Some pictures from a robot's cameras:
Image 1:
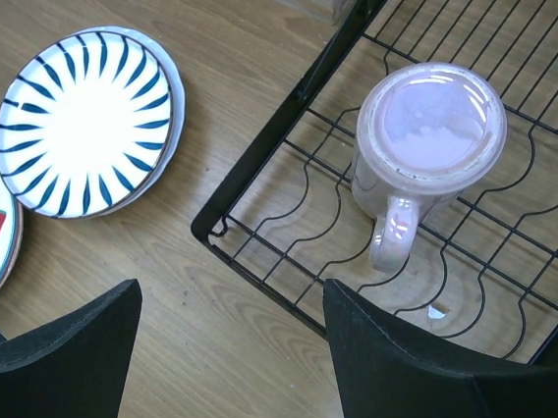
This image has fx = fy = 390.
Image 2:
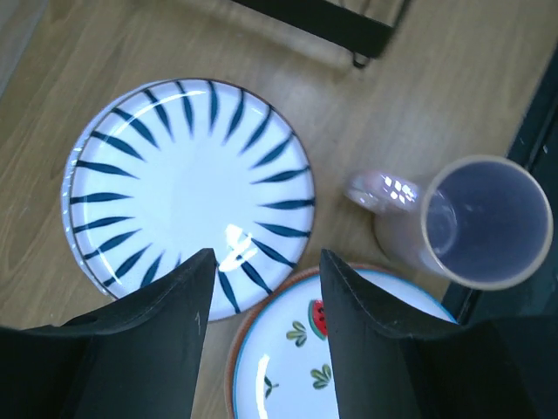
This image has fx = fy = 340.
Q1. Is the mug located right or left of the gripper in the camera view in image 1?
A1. right

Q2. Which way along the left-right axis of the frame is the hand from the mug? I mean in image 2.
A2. left

